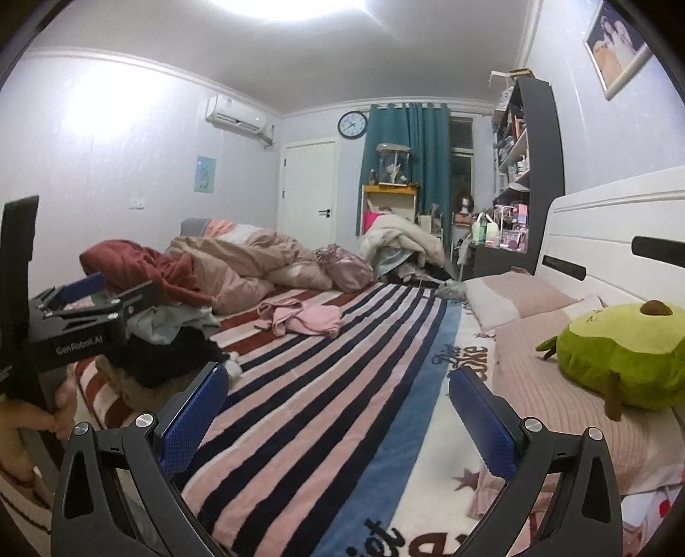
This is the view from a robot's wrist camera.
So how far away from us is point (x=320, y=103) in this picture? Reply in plain English.
Seen from the camera, point (x=320, y=103) lies at a depth of 2.95 metres.

Which of point (x=377, y=161) and point (x=511, y=297) is the camera farther from? Reply in plain English.
Of point (x=377, y=161) and point (x=511, y=297), the one farther from the camera is point (x=377, y=161).

Point (x=320, y=218) from point (x=511, y=297), distance? Reply in plain English.
Point (x=511, y=297) lies at a distance from point (x=320, y=218) of about 2.86 metres.

